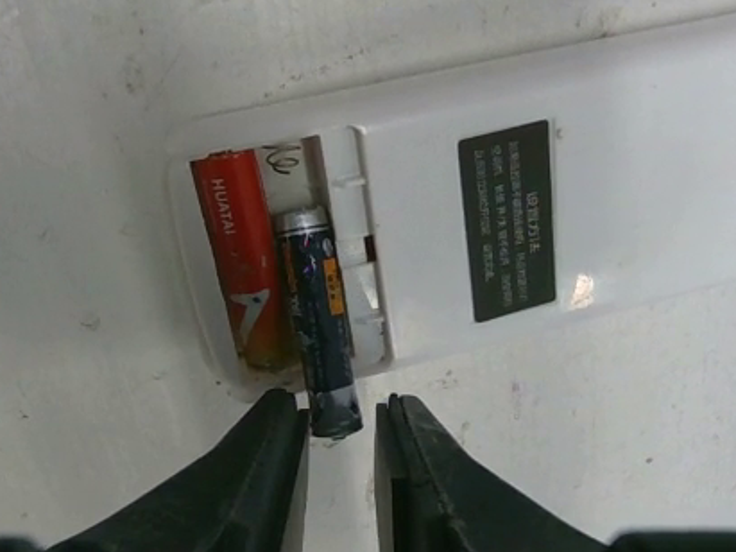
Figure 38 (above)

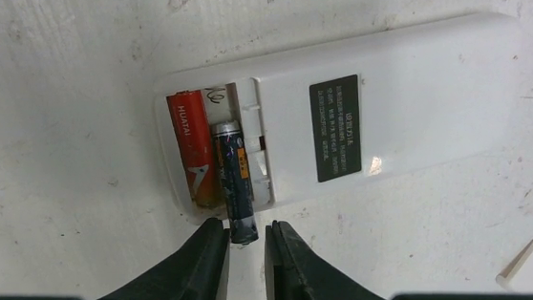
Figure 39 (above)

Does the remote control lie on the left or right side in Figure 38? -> Right.
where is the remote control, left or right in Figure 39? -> Right.
